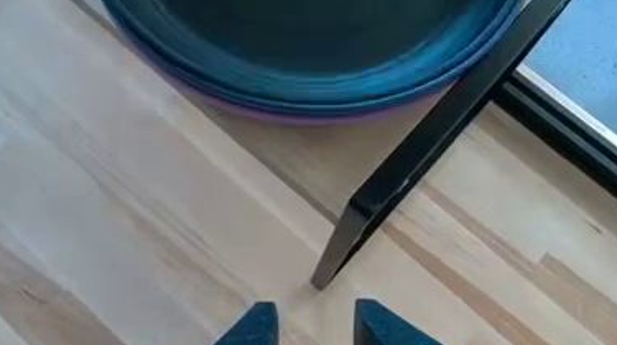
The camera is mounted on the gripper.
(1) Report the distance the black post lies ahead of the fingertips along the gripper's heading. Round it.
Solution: roughly 5 inches
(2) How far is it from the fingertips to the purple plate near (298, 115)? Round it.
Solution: roughly 5 inches
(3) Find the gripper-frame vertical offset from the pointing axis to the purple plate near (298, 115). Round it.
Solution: 1 inch up
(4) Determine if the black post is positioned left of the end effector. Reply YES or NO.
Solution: NO
